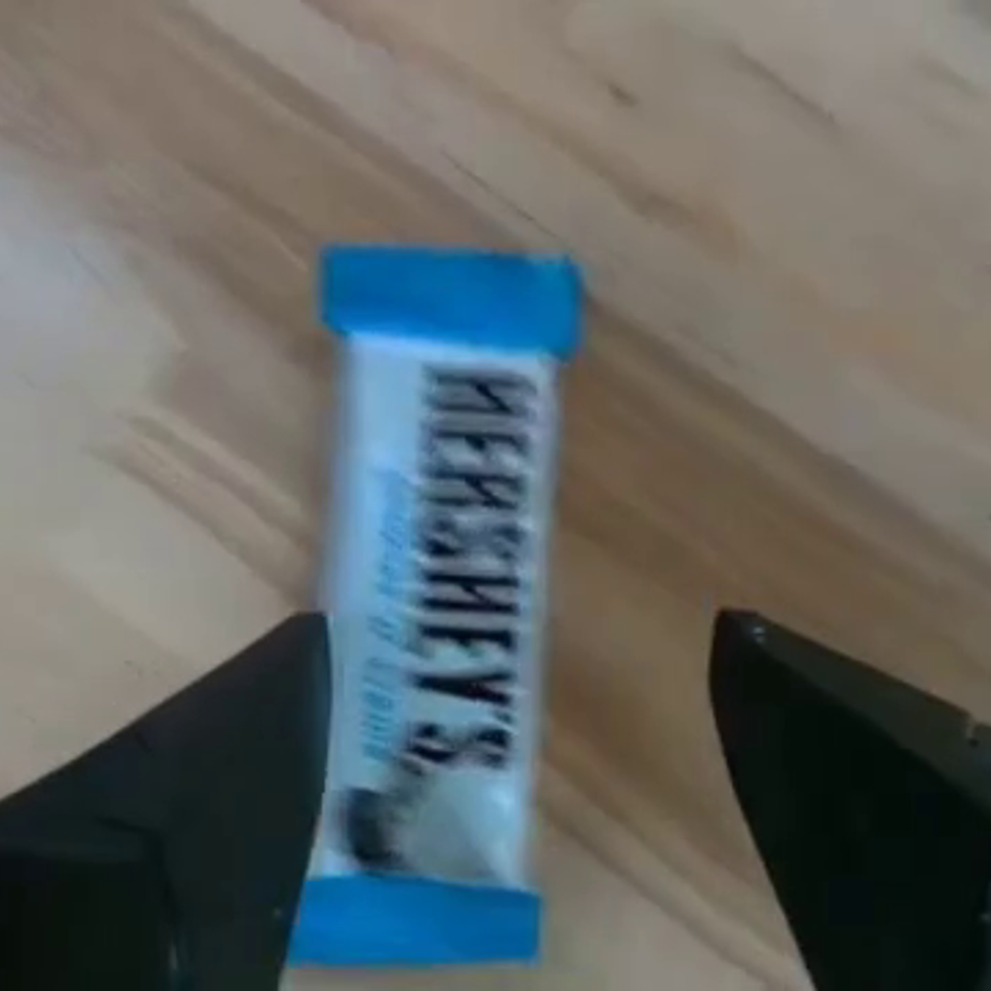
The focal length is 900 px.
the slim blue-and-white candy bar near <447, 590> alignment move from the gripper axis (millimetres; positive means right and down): (-11, -3)
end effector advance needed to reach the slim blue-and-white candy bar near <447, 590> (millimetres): 10
